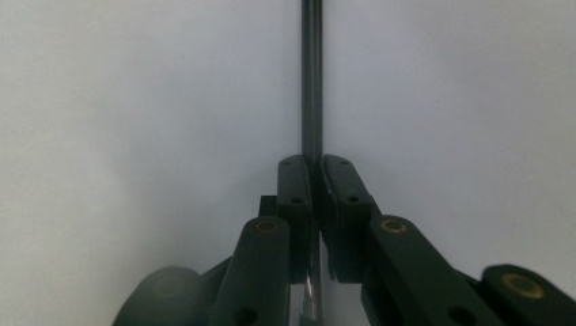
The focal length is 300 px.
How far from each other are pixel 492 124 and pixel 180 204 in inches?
4.66

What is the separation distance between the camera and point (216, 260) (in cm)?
11.1

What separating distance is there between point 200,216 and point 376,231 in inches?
2.76

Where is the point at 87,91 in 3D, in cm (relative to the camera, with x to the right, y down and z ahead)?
(-7.6, -2.7, 11.1)

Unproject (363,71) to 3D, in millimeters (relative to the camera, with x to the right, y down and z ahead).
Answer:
(28, -33, 107)

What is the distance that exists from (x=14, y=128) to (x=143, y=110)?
51 millimetres

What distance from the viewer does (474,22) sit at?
0.10m

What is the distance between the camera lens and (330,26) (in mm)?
107

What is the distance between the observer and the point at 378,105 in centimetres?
10.7

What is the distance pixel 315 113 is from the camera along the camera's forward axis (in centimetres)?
10.6

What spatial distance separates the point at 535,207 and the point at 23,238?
0.635ft

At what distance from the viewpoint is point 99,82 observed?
4.36 inches

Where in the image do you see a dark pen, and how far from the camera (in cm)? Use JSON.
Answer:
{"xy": [311, 82], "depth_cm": 10.5}

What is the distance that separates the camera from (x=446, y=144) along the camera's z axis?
107 mm

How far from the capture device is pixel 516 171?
10.6 centimetres
